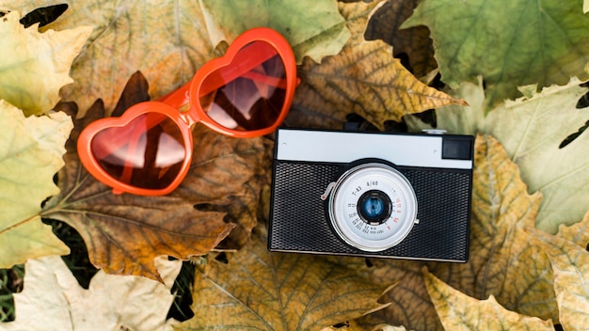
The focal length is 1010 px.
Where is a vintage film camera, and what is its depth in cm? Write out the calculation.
Pixel: (372, 195)
Edges: (272, 191), (469, 198)
Size in pixels = sqrt((469 - 272)**2 + (198 - 191)**2) = 197 px
True size ~ 11.9 cm
Distance from the camera = focal length * true size / size in pixels = 1010 * 11.9 / 197 = 61.0 cm
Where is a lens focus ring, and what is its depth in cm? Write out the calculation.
Pixel: (373, 207)
Edges: (328, 201), (416, 212)
Size in pixels = sqrt((416 - 328)**2 + (212 - 201)**2) = 89 px
True size ~ 5.2 cm
Distance from the camera = focal length * true size / size in pixels = 1010 * 5.2 / 89 = 59.0 cm
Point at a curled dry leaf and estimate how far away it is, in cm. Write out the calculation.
Pixel: (157, 216)
Edges: (44, 216), (257, 184)
Size in pixels = sqrt((257 - 44)**2 + (216 - 184)**2) = 215 px
True size ~ 13.8 cm
Distance from the camera = focal length * true size / size in pixels = 1010 * 13.8 / 215 = 64.8 cm
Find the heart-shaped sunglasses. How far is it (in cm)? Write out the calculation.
Pixel: (203, 101)
Edges: (92, 174), (294, 57)
Size in pixels = sqrt((294 - 92)**2 + (174 - 57)**2) = 233 px
True size ~ 14.8 cm
Distance from the camera = focal length * true size / size in pixels = 1010 * 14.8 / 233 = 64.2 cm
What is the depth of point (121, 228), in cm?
64.2
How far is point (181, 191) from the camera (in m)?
0.65
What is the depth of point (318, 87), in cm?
65.1
